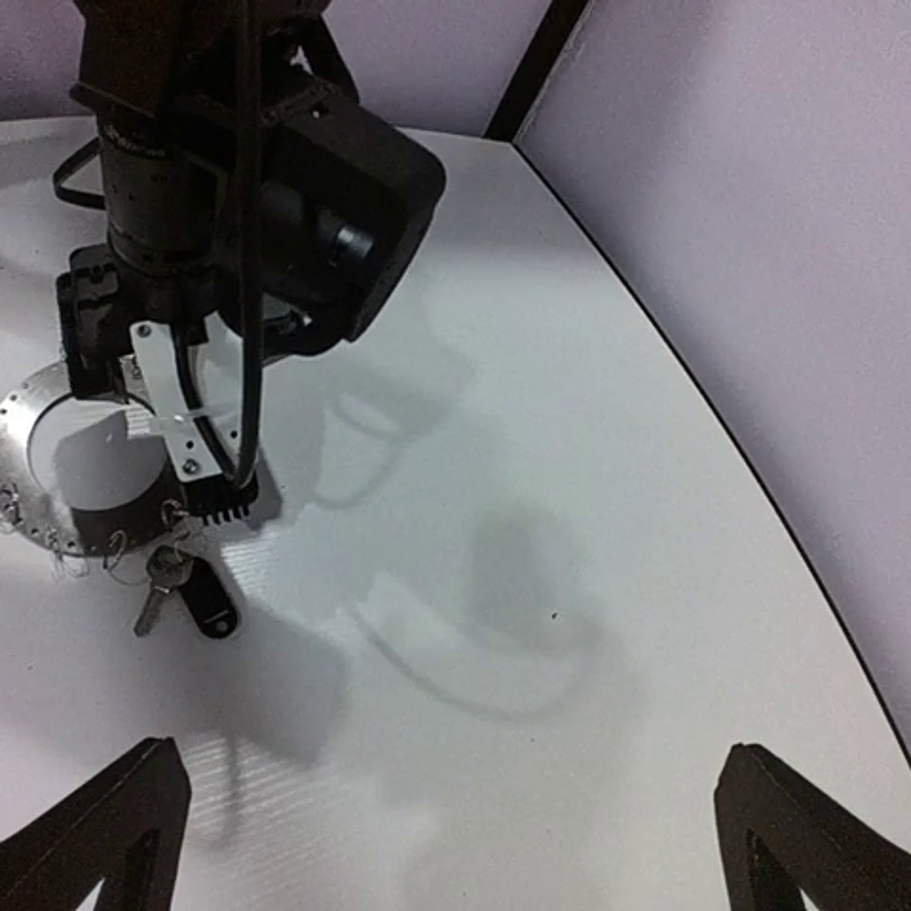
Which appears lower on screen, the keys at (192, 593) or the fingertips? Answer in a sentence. The fingertips are lower in the picture.
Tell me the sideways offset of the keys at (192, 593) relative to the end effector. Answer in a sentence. To line the gripper up with the keys at (192, 593), it needs to move 13.8 cm left.
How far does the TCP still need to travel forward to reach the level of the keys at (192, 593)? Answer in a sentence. In the pointing direction, the distance still to close between the jaws and the keys at (192, 593) is 19.2 cm.
